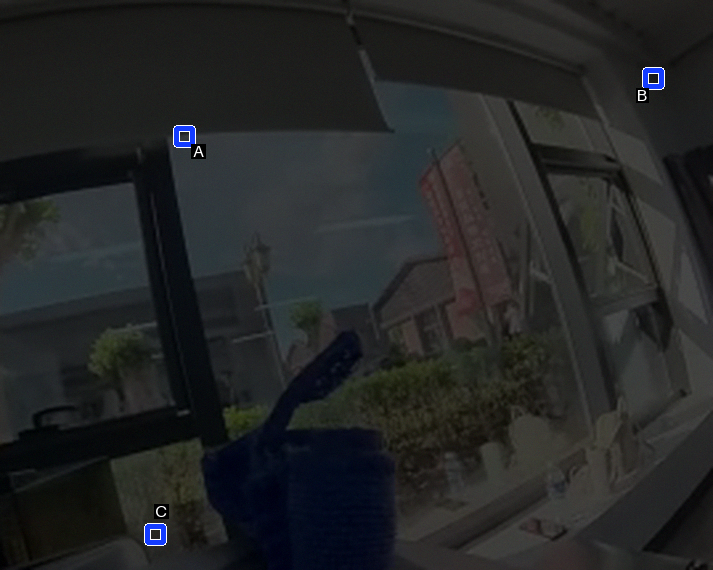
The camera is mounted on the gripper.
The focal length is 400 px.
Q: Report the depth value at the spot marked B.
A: 2.58 m.
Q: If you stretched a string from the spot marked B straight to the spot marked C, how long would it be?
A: 3.96 m.
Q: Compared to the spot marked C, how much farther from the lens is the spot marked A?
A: 0.28 m.
